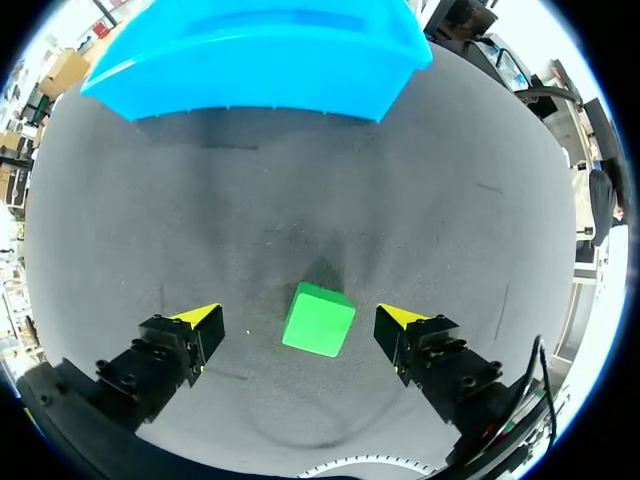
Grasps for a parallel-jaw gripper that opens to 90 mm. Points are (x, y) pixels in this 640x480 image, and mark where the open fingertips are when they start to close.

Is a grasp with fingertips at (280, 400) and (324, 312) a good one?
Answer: No

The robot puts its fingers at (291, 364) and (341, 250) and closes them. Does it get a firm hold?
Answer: Yes

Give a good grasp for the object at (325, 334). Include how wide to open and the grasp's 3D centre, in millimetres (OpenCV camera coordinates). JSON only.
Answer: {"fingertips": [[272, 299], [358, 325]], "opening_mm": 52, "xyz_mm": [5, 45, 113]}

